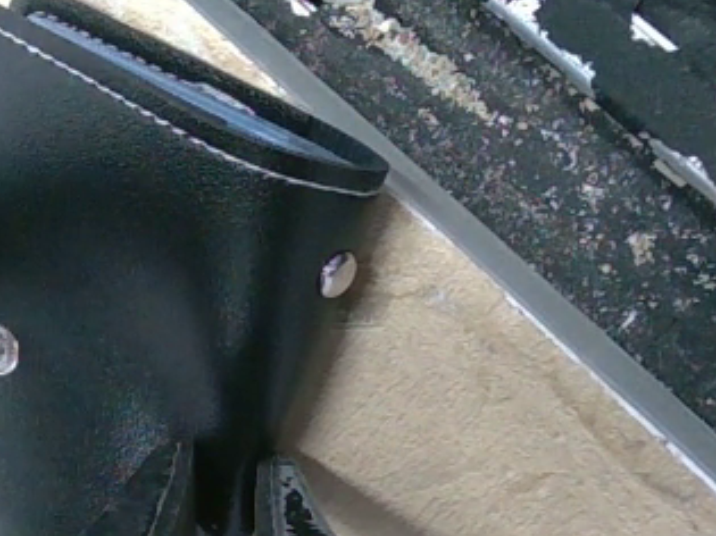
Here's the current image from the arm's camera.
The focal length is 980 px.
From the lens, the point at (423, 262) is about 13.8cm away.
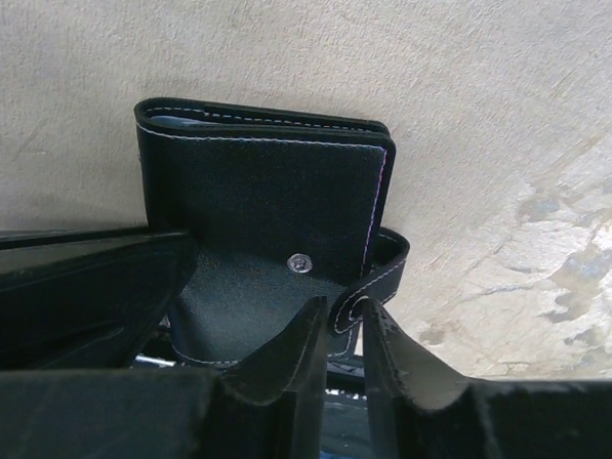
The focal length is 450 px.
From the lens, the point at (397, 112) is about 14.0cm away.
